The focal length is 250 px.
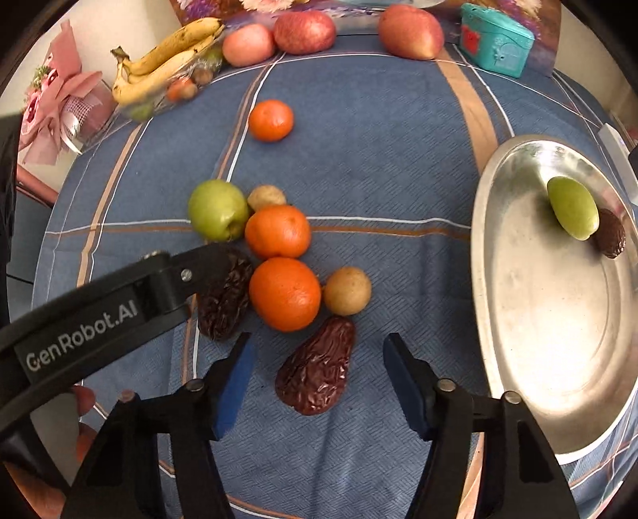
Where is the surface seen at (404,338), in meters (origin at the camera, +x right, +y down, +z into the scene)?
(0.046, 0.034, 0.122)

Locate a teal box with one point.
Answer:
(497, 38)

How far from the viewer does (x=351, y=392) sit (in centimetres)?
12.1

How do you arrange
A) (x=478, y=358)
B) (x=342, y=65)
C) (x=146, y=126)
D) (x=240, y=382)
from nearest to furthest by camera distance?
(x=240, y=382) < (x=478, y=358) < (x=342, y=65) < (x=146, y=126)

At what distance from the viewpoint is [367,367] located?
4.84 inches

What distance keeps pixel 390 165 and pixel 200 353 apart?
6.98 inches

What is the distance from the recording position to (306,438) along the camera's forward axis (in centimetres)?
11.9

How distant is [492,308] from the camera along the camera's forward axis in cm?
11.0

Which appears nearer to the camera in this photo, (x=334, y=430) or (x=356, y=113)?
(x=334, y=430)

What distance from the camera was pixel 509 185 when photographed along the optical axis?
115mm

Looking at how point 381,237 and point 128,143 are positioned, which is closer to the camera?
point 381,237

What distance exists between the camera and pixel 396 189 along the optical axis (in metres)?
0.142

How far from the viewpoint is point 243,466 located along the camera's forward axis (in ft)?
0.389

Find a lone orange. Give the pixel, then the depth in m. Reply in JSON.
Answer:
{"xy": [270, 119], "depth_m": 0.152}

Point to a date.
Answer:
[610, 238]

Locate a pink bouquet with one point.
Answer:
[60,107]

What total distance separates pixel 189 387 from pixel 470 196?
0.179 m

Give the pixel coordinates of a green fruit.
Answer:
(572,208)

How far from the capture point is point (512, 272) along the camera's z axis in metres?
0.116

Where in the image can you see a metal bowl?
[530,319]

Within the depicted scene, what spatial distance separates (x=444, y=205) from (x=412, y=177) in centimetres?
2.7

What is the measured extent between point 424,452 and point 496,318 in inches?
3.41

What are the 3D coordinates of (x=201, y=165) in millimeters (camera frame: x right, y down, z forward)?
(-103, -96, 184)
